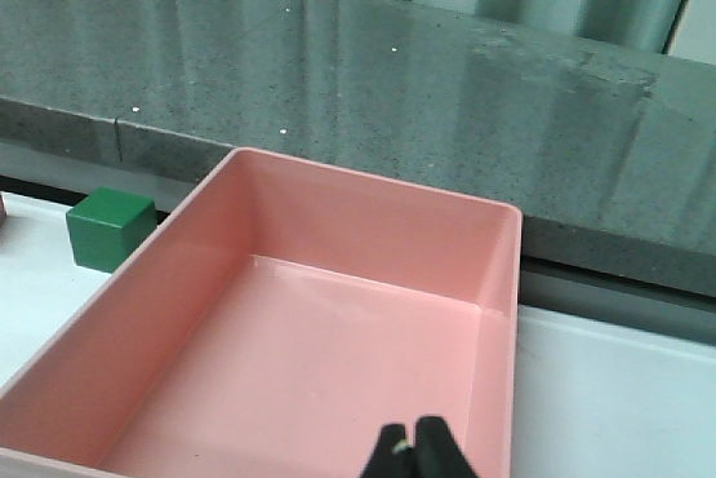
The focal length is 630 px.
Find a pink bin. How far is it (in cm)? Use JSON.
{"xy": [311, 304], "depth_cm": 52.8}
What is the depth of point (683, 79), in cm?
93.4
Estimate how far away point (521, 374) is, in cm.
51.1
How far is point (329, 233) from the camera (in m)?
0.542
